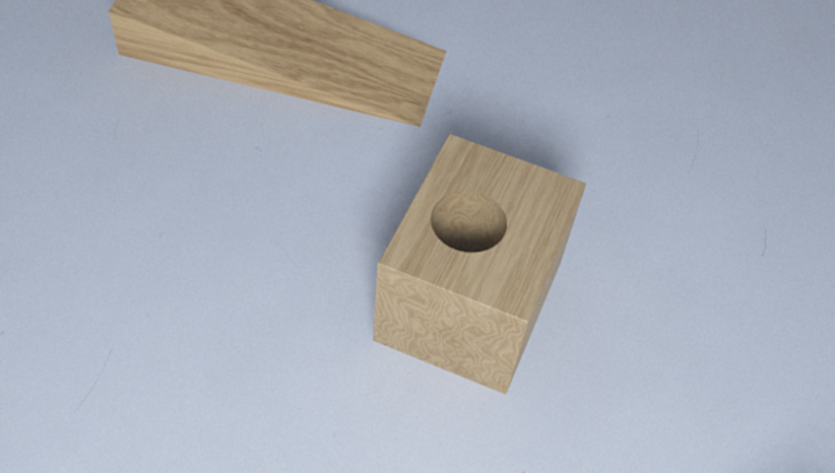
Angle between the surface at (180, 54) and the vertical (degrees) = 0 degrees
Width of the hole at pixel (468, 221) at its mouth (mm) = 35 mm
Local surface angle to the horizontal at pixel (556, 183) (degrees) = 0 degrees
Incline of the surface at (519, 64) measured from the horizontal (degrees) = 0 degrees
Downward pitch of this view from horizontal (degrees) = 54 degrees
